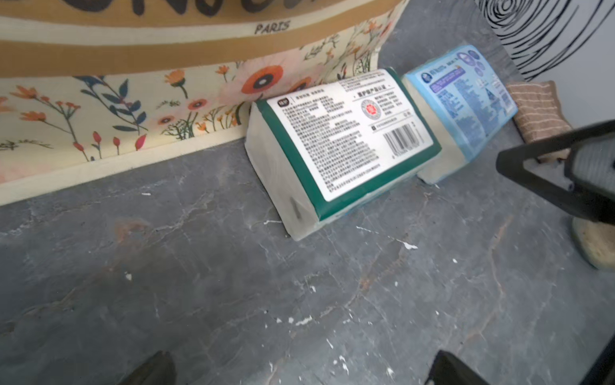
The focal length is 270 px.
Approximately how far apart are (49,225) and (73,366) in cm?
7.8

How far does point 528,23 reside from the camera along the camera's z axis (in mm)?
524

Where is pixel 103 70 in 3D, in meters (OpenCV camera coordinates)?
(-0.089, -0.049, 0.119)

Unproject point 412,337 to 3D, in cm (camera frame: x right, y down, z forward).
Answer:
(8.8, 11.5, 22.1)

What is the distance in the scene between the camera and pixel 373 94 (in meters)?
0.222

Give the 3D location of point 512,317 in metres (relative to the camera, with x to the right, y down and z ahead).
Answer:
(0.210, 0.120, 0.271)

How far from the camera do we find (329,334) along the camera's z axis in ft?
0.647

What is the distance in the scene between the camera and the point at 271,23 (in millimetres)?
141

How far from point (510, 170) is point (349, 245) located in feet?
0.434

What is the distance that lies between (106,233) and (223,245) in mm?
73

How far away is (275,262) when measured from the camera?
0.203 m

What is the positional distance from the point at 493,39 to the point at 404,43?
0.775 feet

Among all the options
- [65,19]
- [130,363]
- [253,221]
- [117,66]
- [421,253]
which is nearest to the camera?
[65,19]

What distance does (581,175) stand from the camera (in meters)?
0.129

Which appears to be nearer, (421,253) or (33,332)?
(33,332)

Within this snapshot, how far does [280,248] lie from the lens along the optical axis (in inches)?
8.22

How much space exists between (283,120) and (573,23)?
1.937ft

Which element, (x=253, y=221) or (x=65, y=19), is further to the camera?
(x=253, y=221)

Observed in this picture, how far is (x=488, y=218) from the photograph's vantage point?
12.41 inches

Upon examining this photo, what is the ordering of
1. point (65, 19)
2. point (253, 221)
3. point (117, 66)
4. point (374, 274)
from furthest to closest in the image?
1. point (374, 274)
2. point (253, 221)
3. point (117, 66)
4. point (65, 19)

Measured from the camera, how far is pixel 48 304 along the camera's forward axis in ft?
0.479

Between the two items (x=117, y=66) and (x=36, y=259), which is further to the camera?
(x=36, y=259)

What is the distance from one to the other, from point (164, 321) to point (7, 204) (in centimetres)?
11.3
